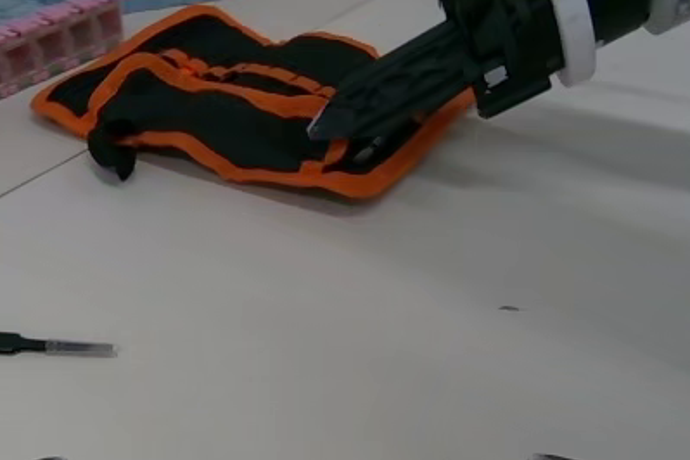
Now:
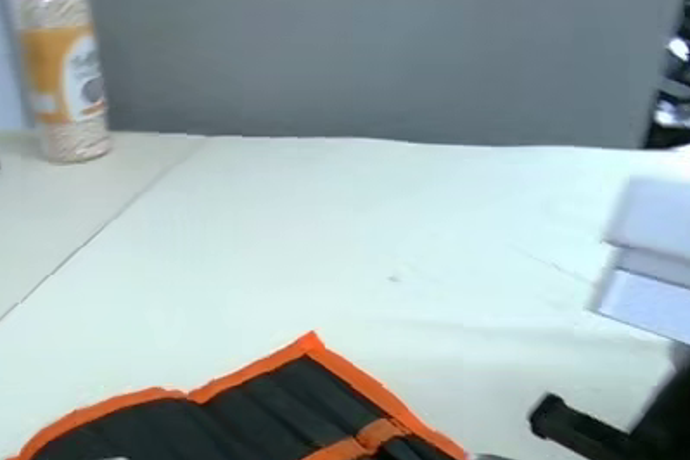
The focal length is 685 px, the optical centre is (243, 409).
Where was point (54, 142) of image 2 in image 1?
out of view
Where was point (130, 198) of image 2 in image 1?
out of view
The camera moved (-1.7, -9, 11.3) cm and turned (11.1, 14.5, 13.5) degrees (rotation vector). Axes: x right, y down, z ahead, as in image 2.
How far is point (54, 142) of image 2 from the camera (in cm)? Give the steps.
Match in image 1: out of view, so can't triangulate
Estimated depth ≈ 57.6 cm
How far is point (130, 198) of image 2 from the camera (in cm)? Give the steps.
Match in image 1: out of view, so can't triangulate
Estimated depth ≈ 50.7 cm
